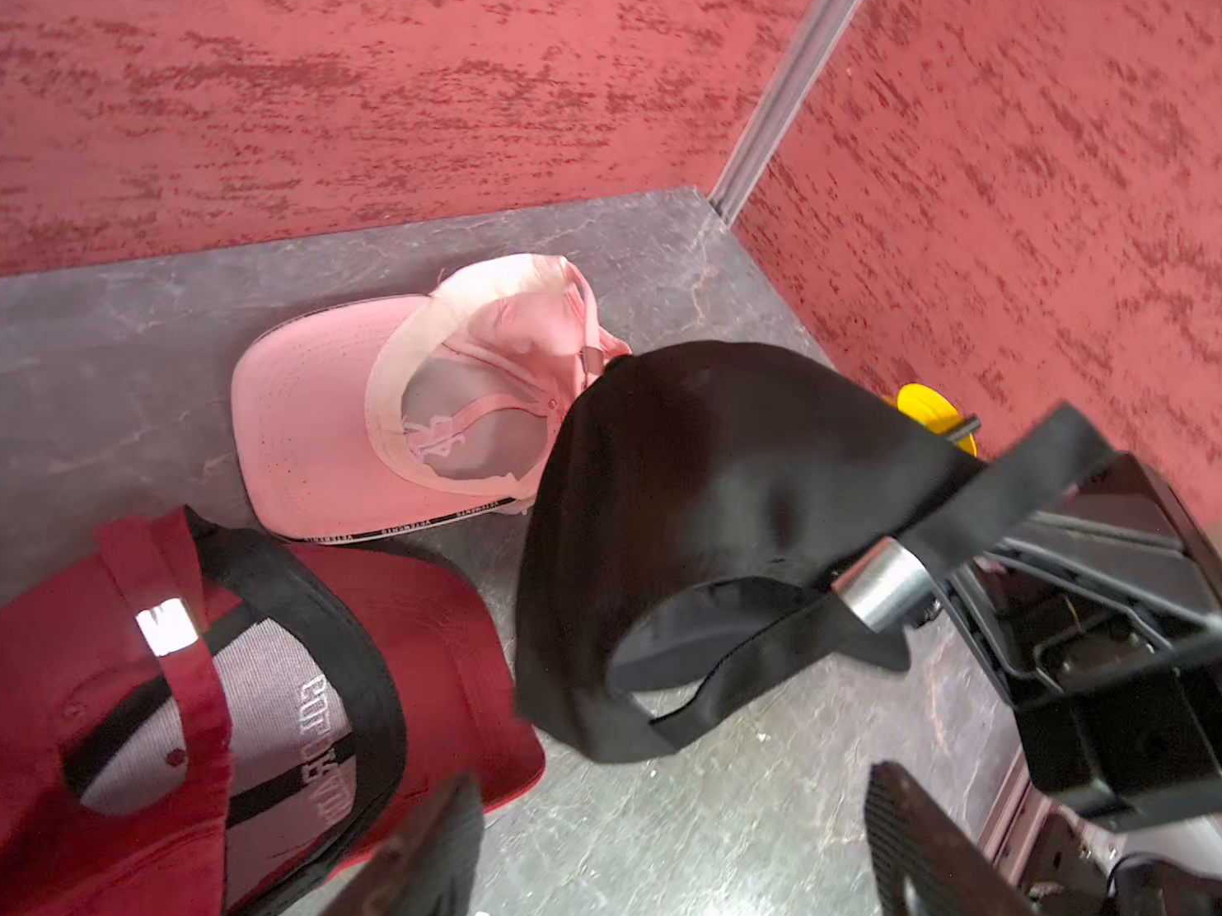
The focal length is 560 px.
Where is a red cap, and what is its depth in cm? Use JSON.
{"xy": [16, 759], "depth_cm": 21.5}
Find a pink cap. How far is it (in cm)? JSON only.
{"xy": [316, 433], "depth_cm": 37.6}
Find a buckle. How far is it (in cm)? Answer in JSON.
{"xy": [873, 584], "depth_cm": 14.6}
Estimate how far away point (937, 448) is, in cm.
15.2
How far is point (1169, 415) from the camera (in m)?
0.53
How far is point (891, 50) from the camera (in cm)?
59.5
